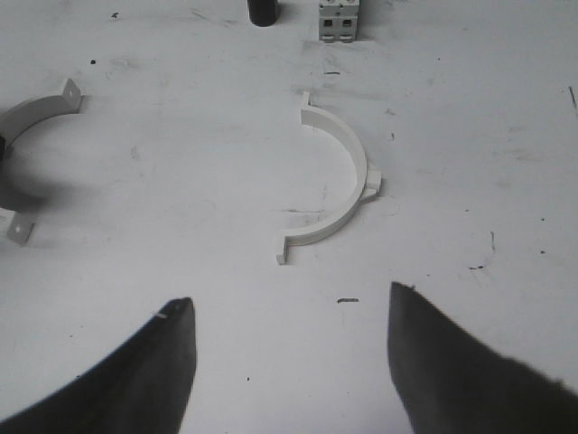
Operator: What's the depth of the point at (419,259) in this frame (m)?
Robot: Roughly 0.334 m from the viewpoint.
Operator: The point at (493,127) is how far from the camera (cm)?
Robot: 38.2 cm or so.
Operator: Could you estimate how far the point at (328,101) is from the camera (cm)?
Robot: 40.5 cm.
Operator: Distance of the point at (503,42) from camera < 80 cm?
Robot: Yes.
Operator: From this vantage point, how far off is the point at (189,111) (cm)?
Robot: 40.8 cm from the camera.
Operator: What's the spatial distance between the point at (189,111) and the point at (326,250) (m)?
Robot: Straight line: 0.182 m.
